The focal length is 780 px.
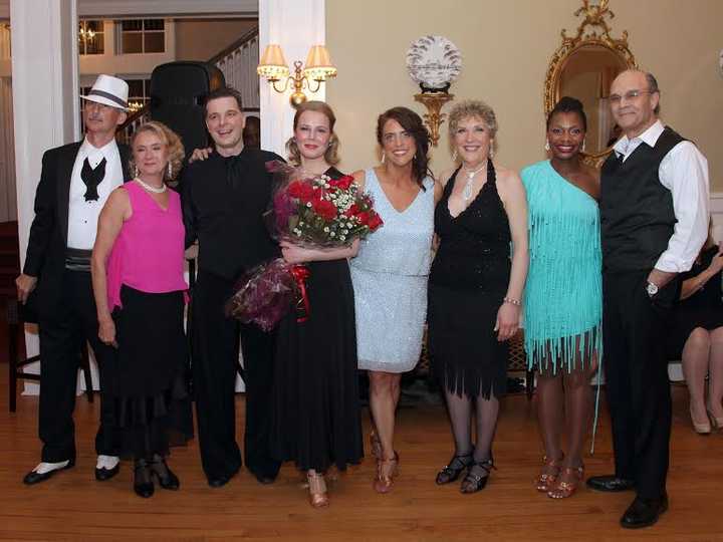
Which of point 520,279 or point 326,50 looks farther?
point 326,50

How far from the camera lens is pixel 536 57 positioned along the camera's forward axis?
16.5 ft

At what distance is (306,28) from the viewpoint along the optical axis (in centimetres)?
483

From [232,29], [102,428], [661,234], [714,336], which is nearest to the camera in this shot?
[661,234]

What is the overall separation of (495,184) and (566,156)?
31cm

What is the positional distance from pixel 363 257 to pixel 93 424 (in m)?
2.12

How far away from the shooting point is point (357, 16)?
490cm

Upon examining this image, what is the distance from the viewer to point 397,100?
499 centimetres

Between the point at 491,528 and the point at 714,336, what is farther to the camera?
the point at 714,336

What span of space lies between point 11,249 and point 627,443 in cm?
741

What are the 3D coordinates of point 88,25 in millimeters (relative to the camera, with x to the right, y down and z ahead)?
(-4029, -3628, 11461)

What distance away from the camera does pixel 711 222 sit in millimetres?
4586

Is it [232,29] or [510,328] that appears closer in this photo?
[510,328]

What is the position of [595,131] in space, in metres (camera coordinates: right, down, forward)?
(1.56, -0.92, 5.15)

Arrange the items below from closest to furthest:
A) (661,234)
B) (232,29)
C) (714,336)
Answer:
1. (661,234)
2. (714,336)
3. (232,29)

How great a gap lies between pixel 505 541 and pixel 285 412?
994mm

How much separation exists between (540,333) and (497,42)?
8.21ft

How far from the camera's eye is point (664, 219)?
113 inches

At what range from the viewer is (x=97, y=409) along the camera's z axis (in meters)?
4.67

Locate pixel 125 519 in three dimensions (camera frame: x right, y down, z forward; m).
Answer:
(-0.94, 0.98, 3.07)

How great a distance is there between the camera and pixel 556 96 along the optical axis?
198 inches

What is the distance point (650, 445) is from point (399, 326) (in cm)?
108

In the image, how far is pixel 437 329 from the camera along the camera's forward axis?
128 inches
